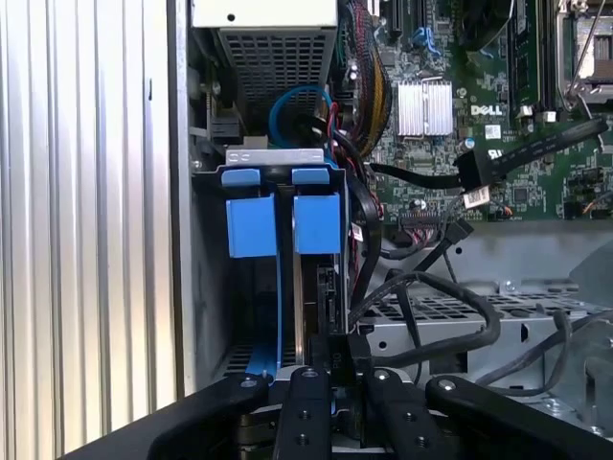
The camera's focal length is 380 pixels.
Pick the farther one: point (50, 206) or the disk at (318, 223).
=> My answer is point (50, 206).
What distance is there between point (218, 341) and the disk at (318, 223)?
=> The distance is about 10.4 centimeters.
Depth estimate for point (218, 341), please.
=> 22.3 centimeters or so.
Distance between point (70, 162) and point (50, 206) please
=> My estimate is 4.0 centimeters.
